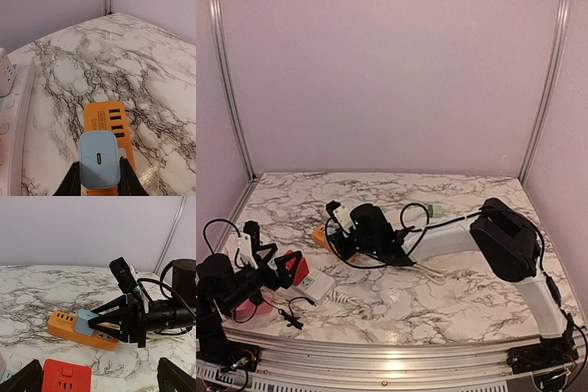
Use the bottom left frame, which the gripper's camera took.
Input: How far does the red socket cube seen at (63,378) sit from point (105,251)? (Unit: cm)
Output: 65.2 centimeters or so.
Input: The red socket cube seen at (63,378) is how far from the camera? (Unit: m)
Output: Depth: 0.135 meters.
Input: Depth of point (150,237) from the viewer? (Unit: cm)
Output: Roughly 77.9 centimeters.
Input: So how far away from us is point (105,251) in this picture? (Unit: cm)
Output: 69.9 centimeters.
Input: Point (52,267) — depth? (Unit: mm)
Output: Somewhere near 574 millimeters.
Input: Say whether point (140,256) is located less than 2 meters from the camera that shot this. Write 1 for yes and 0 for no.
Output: 1
